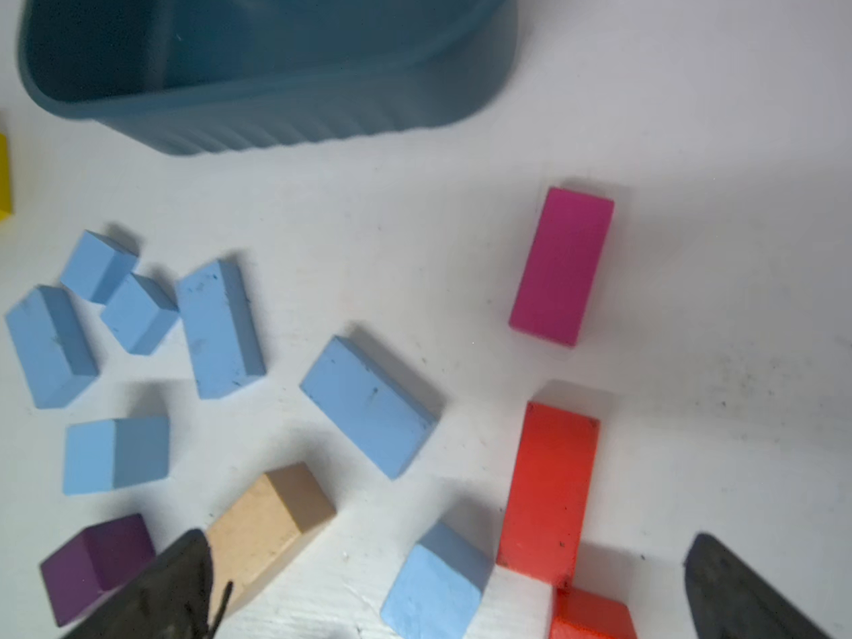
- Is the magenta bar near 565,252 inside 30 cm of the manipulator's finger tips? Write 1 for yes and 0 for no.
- 1
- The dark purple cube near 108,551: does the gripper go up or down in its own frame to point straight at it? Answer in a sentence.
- To aim directly at the dark purple cube near 108,551, the end effector must shift, in its own frame, down.
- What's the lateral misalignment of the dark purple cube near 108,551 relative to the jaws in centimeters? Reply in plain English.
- For the dark purple cube near 108,551: 15.7 cm to the left.
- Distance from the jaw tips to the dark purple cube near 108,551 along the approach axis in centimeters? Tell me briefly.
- Roughly 7.4 cm ahead of the tips.
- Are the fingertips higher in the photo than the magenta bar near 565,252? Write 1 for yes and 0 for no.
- 0.
